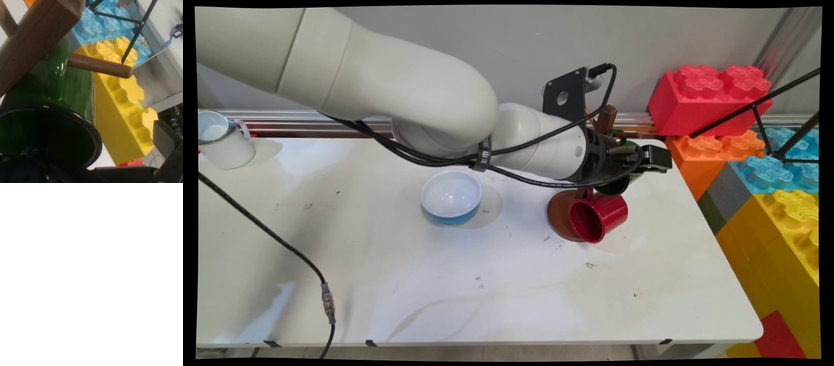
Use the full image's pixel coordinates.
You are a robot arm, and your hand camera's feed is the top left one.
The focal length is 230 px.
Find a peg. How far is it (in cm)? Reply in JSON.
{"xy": [101, 65], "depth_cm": 16.0}
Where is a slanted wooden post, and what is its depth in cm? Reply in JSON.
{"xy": [26, 49], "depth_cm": 15.1}
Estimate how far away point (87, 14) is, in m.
1.008
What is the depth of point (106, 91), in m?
0.908
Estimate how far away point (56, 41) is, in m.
0.142
